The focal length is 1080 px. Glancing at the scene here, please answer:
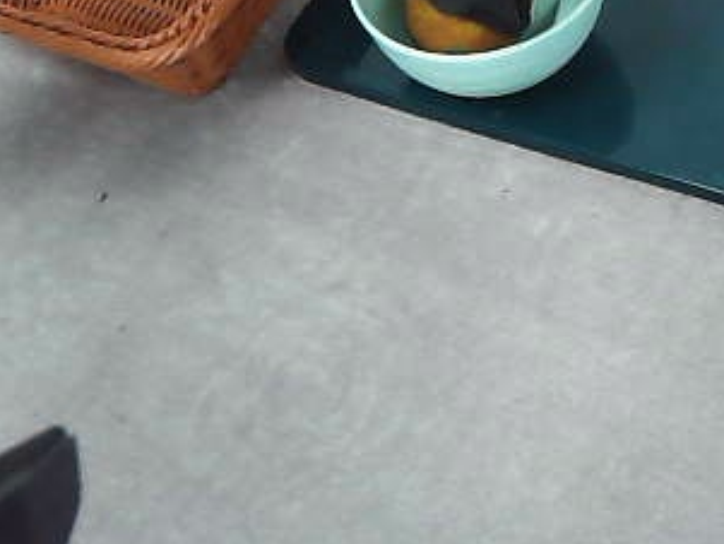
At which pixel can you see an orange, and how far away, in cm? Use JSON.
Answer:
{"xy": [450, 20], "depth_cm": 48.0}

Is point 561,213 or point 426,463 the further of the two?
point 561,213

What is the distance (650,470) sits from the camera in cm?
40.0

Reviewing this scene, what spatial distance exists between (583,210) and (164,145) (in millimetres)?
213

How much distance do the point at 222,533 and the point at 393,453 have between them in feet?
0.235

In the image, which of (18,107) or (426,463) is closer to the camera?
(426,463)

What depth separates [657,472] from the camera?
399 millimetres

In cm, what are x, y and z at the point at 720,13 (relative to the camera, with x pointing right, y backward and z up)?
(16.9, -49.3, 12.2)

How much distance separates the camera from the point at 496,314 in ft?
1.476

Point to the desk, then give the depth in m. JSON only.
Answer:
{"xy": [527, 347], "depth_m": 0.438}

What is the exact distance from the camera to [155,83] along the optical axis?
21.08 inches

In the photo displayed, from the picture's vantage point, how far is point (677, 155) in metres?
0.460

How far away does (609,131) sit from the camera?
47.7 cm

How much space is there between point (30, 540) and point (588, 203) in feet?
1.234

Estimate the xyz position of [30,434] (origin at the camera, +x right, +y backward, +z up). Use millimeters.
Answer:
(-138, -482, -68)

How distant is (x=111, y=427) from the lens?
1.550 feet

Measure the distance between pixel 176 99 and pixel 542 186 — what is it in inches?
7.89

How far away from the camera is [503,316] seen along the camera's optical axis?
1.471 ft
